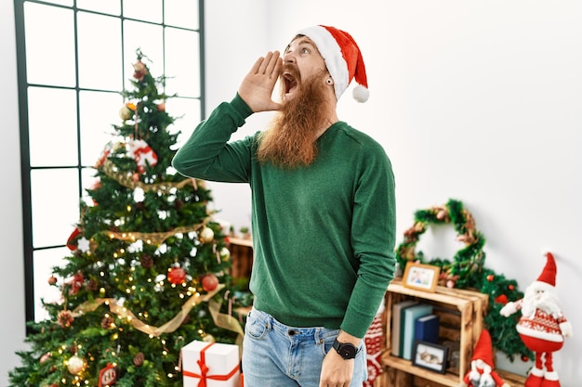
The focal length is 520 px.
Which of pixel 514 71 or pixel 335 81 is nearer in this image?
pixel 335 81

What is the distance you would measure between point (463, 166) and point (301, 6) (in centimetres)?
148

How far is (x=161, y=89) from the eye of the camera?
249 cm

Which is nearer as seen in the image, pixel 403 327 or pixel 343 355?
pixel 343 355

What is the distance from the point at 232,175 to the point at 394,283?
1.48m

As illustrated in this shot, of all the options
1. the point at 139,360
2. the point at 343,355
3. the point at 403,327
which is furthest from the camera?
the point at 403,327

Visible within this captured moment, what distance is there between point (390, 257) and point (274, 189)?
33cm

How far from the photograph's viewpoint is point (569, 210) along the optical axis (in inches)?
85.9

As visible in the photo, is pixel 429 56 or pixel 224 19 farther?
pixel 224 19

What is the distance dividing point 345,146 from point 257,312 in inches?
19.4

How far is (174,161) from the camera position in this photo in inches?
53.5

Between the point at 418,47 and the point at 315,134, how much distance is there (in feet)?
5.18

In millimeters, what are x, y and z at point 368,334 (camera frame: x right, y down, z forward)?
(367, 668, 2438)

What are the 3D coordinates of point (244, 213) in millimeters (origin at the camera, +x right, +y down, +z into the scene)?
(-315, 137, 3457)

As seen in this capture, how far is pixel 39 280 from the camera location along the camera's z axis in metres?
2.65

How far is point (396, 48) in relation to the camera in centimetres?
275

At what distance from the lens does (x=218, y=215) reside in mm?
3293

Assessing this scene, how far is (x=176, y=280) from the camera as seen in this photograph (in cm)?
222

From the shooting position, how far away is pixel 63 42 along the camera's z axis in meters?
2.72

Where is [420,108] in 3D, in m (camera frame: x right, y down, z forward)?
(0.67, -0.44, 2.66)

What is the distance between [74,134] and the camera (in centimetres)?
279

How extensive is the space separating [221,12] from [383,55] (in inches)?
44.4

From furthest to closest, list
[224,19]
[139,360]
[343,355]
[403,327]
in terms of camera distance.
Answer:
[224,19], [403,327], [139,360], [343,355]
